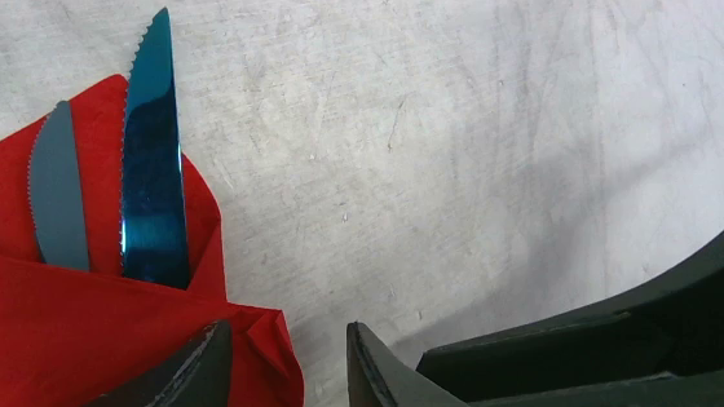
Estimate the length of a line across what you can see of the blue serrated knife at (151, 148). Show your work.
True size: about 1.6 cm
Endpoints: (123, 151), (179, 147)
Size in pixels = sqrt((179 - 123)^2 + (151 - 147)^2) = 56 px
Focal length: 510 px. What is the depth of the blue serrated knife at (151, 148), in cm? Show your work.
Depth = focal length * true size / size in pixels = 510 * 1.6 / 56 = 14.6 cm
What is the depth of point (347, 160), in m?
0.19
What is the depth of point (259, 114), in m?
0.17
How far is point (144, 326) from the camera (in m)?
0.14
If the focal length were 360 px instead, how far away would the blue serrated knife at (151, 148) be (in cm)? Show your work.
Depth = focal length * true size / size in pixels = 360 * 1.6 / 56 = 10.3 cm
